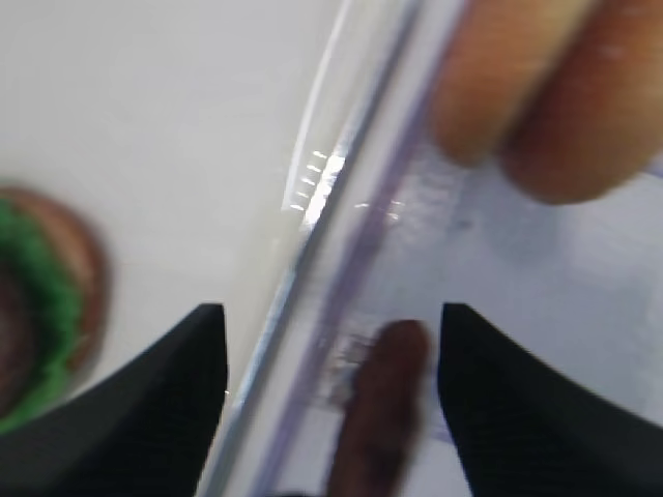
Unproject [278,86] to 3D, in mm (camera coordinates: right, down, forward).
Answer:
(-25, -64, 221)

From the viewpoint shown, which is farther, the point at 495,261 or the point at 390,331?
the point at 495,261

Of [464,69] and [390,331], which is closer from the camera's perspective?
[464,69]

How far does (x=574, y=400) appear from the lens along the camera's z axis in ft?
0.254

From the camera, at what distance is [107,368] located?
0.242 meters

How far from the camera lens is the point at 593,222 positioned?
0.228 meters

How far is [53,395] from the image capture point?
24.2cm

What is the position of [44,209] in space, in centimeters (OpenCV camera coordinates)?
(-13.1, -1.1, 23.0)

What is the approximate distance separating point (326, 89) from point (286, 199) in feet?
0.170

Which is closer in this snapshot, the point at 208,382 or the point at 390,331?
the point at 208,382

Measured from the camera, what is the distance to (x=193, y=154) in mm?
228

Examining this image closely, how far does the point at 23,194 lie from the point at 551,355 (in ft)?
0.831

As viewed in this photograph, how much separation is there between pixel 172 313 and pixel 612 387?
0.209 meters

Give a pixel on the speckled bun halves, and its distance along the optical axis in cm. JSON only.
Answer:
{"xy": [518, 93], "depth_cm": 11.0}

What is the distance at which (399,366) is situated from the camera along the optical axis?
17.0cm

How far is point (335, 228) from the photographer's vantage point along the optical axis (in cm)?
23.4

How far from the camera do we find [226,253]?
9.22 inches

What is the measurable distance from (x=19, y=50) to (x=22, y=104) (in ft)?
0.076
